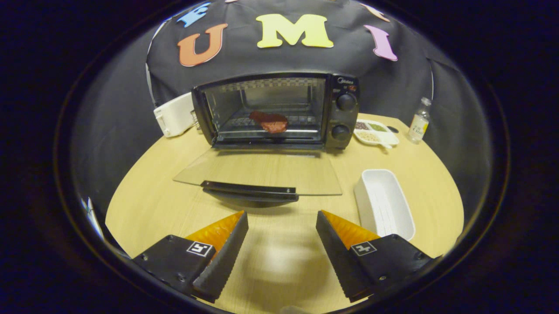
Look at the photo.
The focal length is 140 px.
### camera to the open toaster oven at [336, 113] distance pls
0.241 metres.

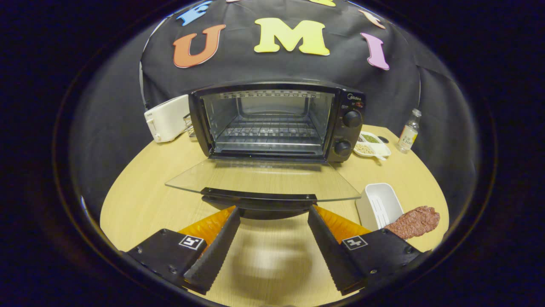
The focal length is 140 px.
### camera to the spot at [331, 215] distance pls
0.108 metres.

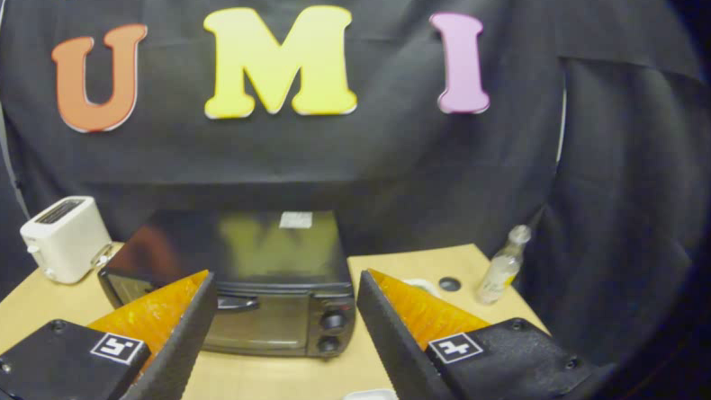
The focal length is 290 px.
### camera to the spot at [349, 289] distance pls
0.327 metres.

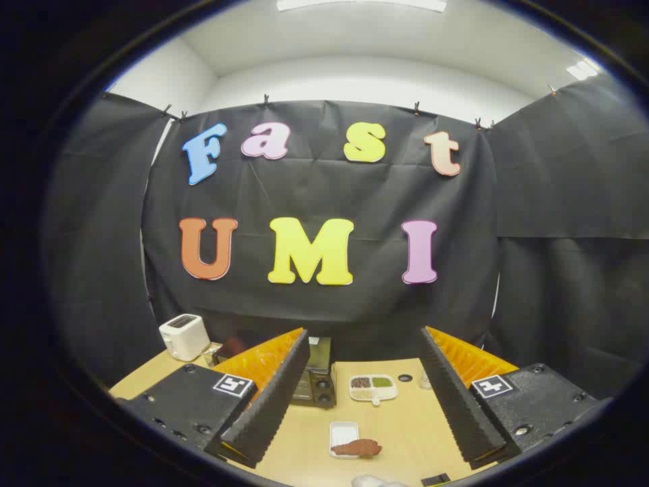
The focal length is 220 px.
### camera to the spot at [428, 165] distance pls
0.931 metres.

